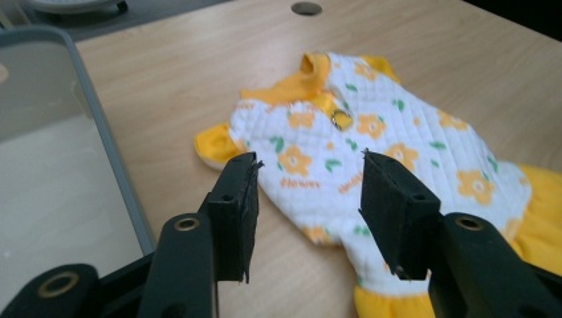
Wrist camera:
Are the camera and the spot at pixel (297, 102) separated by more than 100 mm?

Yes

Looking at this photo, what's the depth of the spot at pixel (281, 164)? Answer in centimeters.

Close to 24.2 cm.

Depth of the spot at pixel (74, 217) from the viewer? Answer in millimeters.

Roughly 221 mm.

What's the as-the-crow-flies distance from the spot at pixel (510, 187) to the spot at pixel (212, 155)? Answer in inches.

Just about 9.9 in.

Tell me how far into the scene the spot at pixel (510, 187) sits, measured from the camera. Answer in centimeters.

Somewhere near 23.6 cm.

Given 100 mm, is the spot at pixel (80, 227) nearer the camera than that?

No

